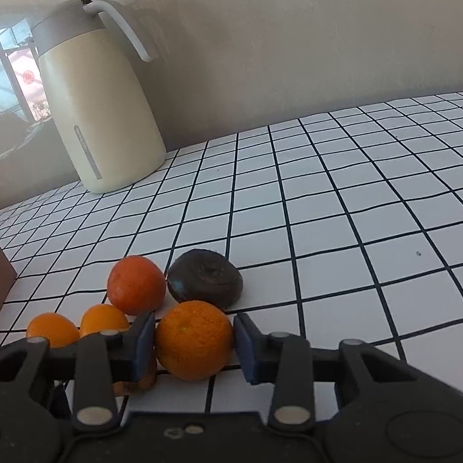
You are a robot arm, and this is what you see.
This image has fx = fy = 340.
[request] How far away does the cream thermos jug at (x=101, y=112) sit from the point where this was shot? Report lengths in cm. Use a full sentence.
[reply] The cream thermos jug at (x=101, y=112) lies at roughly 39.1 cm from the camera.
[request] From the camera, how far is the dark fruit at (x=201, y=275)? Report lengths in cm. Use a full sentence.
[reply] From where the picture was taken, the dark fruit at (x=201, y=275) is about 19.0 cm away.
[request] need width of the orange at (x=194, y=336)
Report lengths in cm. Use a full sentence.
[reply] To grasp the orange at (x=194, y=336), the gripper must open about 3.3 cm.
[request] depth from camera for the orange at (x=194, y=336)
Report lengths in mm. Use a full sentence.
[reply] The estimated depth of the orange at (x=194, y=336) from the camera is 126 mm.
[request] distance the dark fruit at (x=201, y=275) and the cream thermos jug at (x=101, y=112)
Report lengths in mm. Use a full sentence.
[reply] The actual distance between the dark fruit at (x=201, y=275) and the cream thermos jug at (x=101, y=112) is close to 298 mm.
